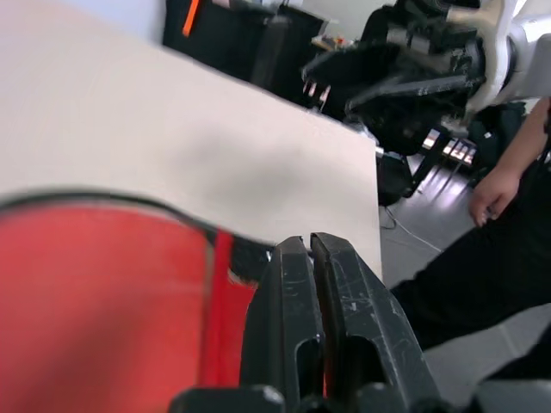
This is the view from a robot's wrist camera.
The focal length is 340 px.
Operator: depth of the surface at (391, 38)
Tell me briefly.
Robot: About 22.1 centimetres.
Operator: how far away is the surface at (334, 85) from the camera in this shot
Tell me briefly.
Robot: The surface at (334, 85) sits about 24.3 centimetres away.
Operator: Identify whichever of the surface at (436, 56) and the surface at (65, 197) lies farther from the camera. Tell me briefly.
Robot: That would be the surface at (65, 197).
